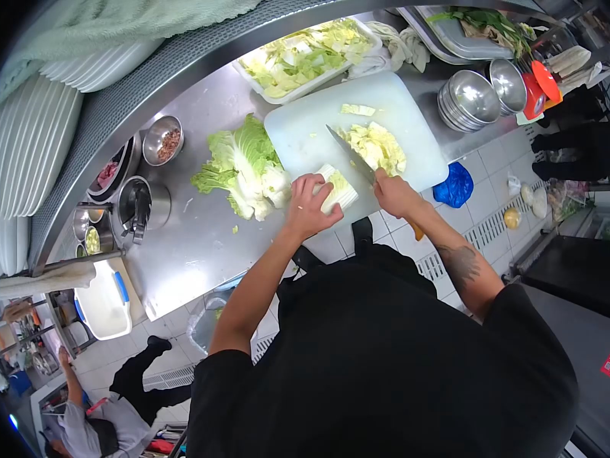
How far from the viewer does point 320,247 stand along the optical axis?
135.9 centimetres

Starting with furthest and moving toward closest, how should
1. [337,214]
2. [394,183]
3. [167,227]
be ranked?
[167,227] → [337,214] → [394,183]

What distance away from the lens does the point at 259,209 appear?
0.575 meters

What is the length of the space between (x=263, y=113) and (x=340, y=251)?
98.8cm

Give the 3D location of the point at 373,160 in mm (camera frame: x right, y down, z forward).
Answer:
(150, -153, 494)

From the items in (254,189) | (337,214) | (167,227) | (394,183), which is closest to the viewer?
(394,183)

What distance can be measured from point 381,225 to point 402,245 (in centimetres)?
20.4

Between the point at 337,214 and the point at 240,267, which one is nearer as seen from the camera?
the point at 337,214

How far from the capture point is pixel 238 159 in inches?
21.40

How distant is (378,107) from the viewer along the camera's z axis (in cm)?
53.2

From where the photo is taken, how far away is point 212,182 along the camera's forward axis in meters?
0.586

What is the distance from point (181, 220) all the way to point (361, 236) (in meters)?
1.027

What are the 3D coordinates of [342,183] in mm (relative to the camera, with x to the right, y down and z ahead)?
(79, -98, 495)

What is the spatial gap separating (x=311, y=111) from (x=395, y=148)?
0.230 metres

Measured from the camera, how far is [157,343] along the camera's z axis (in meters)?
1.530

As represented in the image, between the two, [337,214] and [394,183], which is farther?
[337,214]

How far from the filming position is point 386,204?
1.420ft

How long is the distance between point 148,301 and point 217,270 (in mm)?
324

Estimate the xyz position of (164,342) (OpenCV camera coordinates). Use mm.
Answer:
(-1185, 921, 1538)

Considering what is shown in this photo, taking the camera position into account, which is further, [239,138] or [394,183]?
[239,138]

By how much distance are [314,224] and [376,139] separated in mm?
239

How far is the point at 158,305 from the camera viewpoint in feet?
2.097

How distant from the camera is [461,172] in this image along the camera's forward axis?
1196 mm
